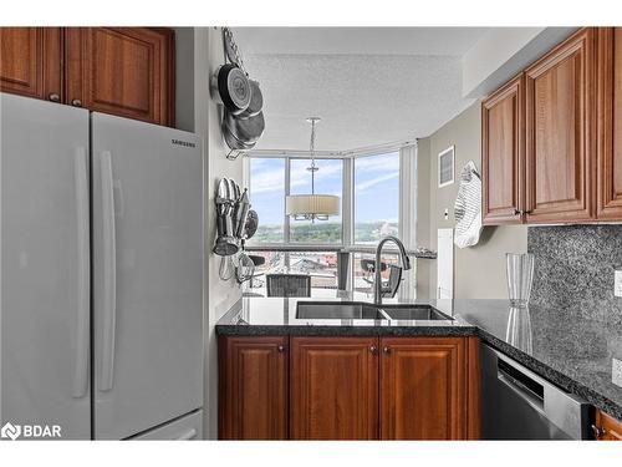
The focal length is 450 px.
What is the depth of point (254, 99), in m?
2.354
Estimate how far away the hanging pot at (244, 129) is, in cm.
236.4
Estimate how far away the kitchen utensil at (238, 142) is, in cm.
231.2
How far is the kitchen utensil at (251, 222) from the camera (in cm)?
274.6
